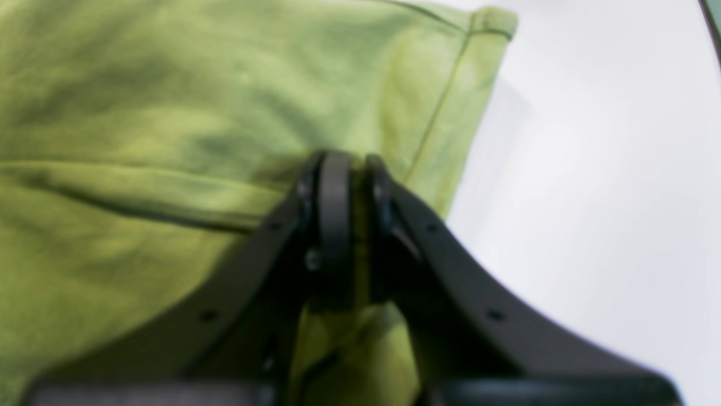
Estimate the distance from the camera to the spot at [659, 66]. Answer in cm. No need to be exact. 16 cm.
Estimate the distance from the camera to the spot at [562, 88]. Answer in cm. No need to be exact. 15 cm.
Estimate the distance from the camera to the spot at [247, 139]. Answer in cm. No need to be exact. 11 cm.
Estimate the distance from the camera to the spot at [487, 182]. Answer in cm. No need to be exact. 13 cm.
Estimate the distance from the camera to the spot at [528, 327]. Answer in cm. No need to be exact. 6 cm.
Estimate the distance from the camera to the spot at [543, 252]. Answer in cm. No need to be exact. 14 cm.
